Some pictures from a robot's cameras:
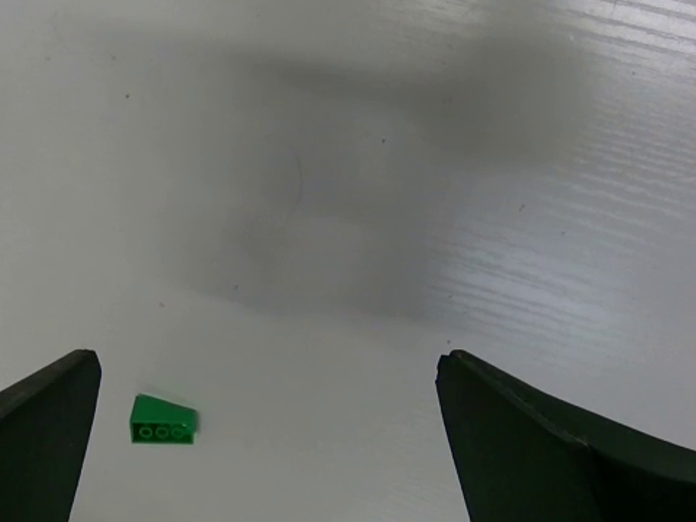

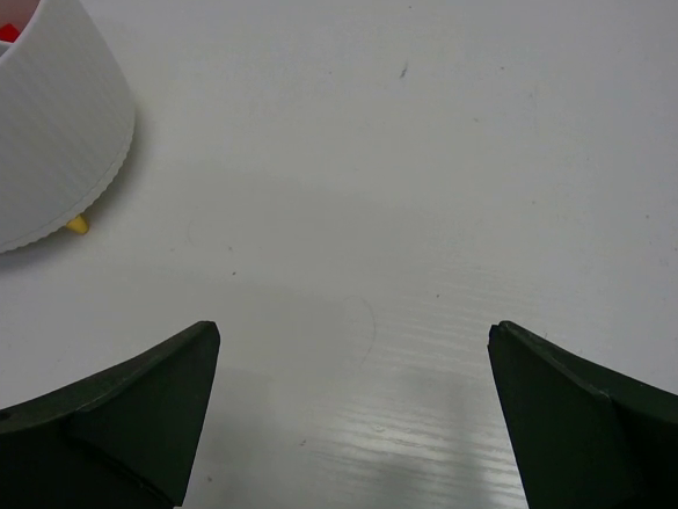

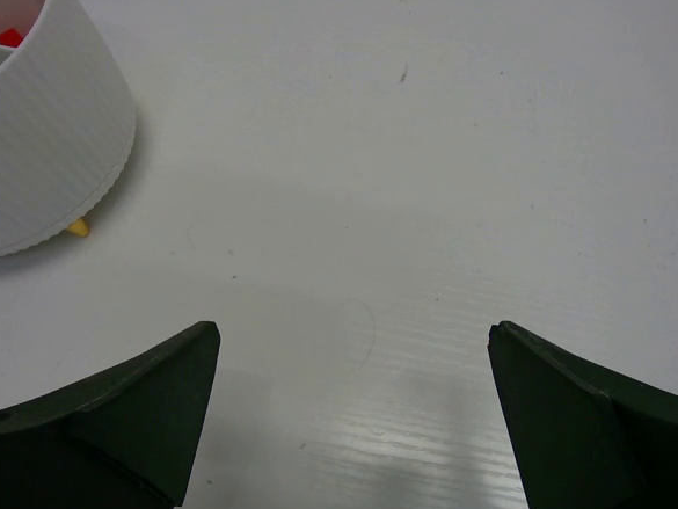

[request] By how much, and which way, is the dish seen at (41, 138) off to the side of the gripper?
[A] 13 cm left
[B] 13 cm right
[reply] [A] 13 cm left
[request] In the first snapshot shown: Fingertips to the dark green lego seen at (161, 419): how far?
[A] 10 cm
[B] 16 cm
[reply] [B] 16 cm
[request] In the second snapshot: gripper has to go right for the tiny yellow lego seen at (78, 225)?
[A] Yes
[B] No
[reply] [B] No
